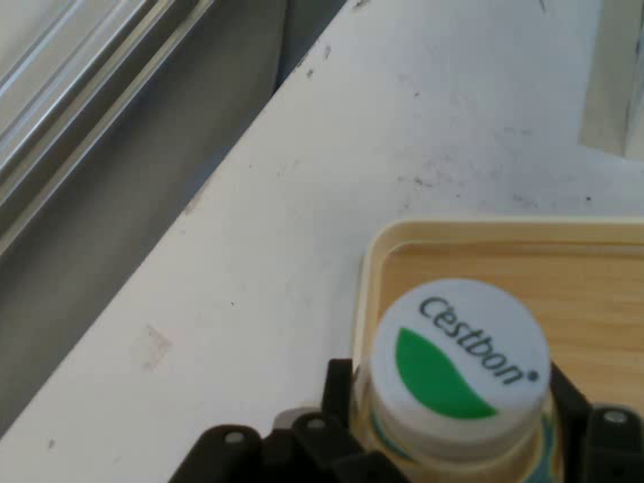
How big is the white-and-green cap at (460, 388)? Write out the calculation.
Actual size ≈ 4.0 cm
Edges: (460, 279), (460, 459)
Apparent size = 459 - 279 = 180 px
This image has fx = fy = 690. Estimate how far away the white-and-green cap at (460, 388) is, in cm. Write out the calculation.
Depth = focal length × actual size / apparent size = 690 × 4.0 / 180 = 15.3 cm
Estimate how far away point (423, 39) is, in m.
0.388
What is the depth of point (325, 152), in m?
0.382
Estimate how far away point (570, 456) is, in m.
0.147
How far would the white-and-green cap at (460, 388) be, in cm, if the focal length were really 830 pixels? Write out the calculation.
Depth = focal length × actual size / apparent size = 830 × 4.0 / 180 = 18.4 cm
